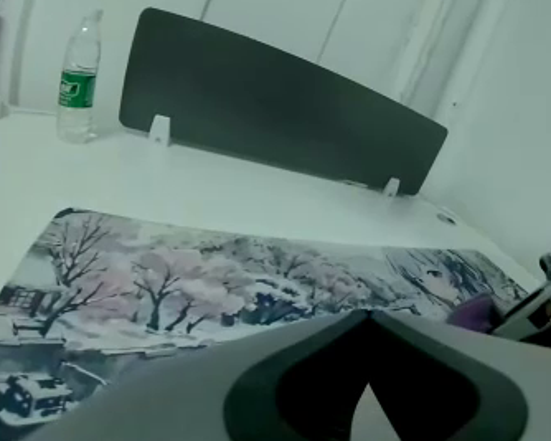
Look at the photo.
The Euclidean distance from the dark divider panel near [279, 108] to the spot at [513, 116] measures 72.6 cm.
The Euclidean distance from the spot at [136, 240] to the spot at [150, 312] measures 9.9 cm.
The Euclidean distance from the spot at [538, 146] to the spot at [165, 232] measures 90.1 cm.
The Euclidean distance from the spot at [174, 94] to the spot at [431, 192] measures 85.2 cm.
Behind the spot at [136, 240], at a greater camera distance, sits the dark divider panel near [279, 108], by 22.6 cm.
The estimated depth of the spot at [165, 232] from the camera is 31.1 cm.
